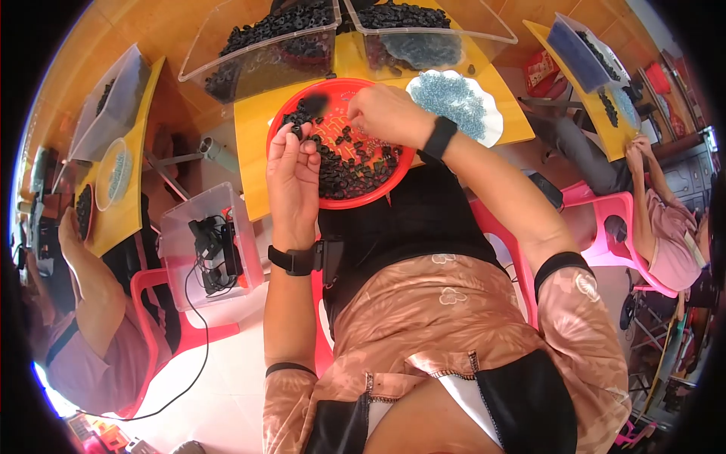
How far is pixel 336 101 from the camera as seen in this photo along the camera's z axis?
0.37 meters

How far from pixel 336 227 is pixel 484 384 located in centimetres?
38.7

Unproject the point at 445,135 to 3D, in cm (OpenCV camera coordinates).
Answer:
(8.3, -10.3, 23.1)

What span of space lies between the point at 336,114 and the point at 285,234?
0.781 ft

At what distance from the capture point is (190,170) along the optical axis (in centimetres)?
87.4

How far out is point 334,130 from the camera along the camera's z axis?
1.220 ft

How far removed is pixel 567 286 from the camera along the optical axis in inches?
6.58

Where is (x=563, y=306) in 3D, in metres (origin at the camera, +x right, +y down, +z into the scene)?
(0.192, 0.075, 0.163)

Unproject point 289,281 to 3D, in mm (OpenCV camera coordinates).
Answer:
(-107, 69, 298)

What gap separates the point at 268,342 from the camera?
295mm

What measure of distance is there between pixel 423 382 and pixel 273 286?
22.5cm

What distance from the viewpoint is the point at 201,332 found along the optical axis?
1.903 feet

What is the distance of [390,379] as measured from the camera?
195mm

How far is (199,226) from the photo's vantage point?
23.46 inches

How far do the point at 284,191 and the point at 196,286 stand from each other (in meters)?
0.62

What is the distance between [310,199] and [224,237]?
492mm

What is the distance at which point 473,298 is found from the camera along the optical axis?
0.29 meters
